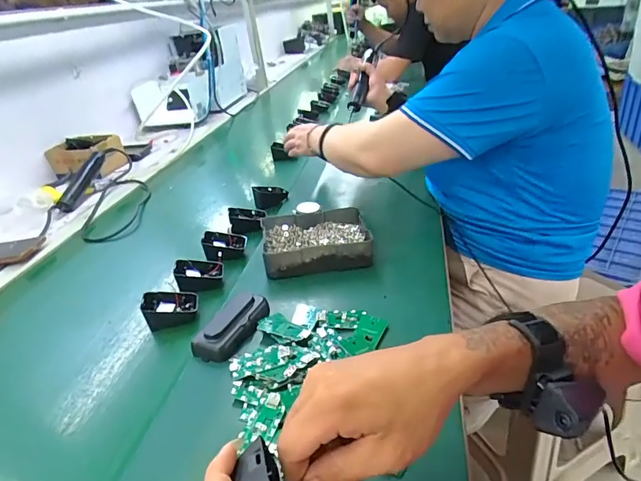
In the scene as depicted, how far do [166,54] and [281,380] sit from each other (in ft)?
5.247

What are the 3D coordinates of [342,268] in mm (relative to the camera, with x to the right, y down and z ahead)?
(32, 41, 623)

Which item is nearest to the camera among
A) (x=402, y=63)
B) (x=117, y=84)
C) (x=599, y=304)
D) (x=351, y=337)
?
(x=599, y=304)

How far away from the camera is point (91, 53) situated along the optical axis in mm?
1346

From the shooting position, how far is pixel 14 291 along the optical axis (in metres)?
0.712

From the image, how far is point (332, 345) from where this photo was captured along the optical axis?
47.3 cm

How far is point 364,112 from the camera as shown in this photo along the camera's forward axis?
1178mm

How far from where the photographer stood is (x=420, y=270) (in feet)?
2.523

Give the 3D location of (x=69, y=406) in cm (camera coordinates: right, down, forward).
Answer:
(-28.6, 18.9, 47.4)

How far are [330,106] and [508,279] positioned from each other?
39.83 inches

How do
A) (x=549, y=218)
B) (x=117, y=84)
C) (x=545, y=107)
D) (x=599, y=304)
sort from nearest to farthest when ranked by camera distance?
1. (x=599, y=304)
2. (x=545, y=107)
3. (x=549, y=218)
4. (x=117, y=84)

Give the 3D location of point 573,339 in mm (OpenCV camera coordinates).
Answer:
(200, 78, 334)

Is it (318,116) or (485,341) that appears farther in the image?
(318,116)

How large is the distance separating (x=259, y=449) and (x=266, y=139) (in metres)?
2.030

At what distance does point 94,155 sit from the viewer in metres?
1.051

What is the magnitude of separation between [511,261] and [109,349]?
0.637 metres

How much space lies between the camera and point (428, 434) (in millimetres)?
247

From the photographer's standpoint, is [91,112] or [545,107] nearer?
[545,107]

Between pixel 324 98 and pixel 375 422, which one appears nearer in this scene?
pixel 375 422

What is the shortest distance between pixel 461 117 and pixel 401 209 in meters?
0.200

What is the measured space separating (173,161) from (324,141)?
61.1 cm

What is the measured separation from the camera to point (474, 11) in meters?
0.712

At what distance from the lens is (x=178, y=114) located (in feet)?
4.853
